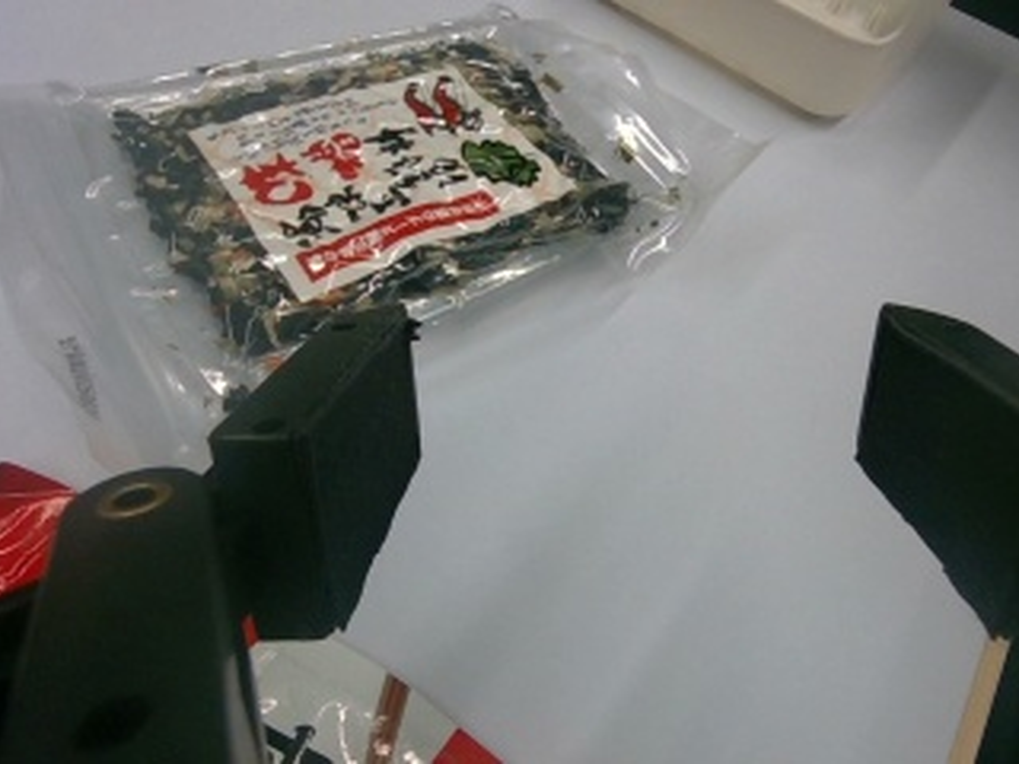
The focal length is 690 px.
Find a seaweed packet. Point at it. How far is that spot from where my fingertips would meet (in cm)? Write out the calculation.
Where the fingertips would meet: at (628, 352), depth ≈ 10.8 cm
Seaweed packet: at (234, 198), depth ≈ 25.2 cm
Forward = object depth − fingertip depth = 25.2 − 10.8 = 14.4 cm
Right of the fingertips ≈ -13.8 cm
Down from the fingertips ≈ -6.3 cm
Distance = √(forward² + right² + down²) = √(14.4² + (-13.8)² + (-6.3)²) = 20.9 cm
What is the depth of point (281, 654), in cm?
18.3
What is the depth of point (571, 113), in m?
0.321
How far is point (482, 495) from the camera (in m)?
0.222
